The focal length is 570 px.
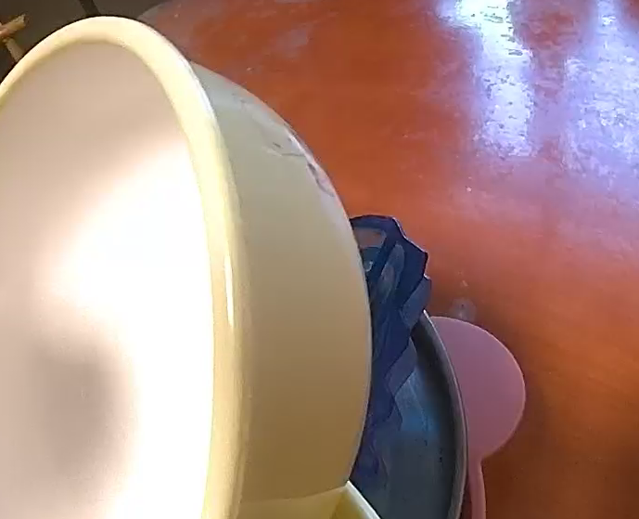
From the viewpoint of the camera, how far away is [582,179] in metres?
0.23

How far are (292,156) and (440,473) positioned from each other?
81 mm

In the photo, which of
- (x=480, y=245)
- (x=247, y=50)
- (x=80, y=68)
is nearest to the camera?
(x=80, y=68)

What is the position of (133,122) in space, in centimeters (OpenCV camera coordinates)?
(-3.3, -2.7, 10.0)

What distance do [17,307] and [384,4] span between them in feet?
1.17

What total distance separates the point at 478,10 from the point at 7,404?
1.202ft

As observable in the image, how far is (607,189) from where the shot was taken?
0.23 meters

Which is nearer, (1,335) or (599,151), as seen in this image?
(1,335)

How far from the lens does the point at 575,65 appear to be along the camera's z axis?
0.29 meters

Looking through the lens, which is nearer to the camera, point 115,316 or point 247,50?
point 115,316

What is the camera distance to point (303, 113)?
312mm

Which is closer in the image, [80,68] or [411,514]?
[80,68]

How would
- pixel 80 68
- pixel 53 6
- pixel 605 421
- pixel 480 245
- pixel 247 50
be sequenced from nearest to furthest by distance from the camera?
pixel 80 68 < pixel 605 421 < pixel 480 245 < pixel 247 50 < pixel 53 6

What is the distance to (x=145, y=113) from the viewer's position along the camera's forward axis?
0.321 feet

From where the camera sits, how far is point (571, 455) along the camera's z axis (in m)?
0.16

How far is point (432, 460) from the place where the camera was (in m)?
0.12

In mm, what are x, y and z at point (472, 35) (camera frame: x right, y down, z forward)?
(93, -146, 336)

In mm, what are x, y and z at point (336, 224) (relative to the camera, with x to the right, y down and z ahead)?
(2, -5, 76)

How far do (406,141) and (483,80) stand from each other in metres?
0.07

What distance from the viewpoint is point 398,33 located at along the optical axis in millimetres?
355

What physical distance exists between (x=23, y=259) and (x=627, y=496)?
176 mm

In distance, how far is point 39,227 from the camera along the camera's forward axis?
11.7 cm

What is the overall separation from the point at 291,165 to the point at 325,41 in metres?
0.33
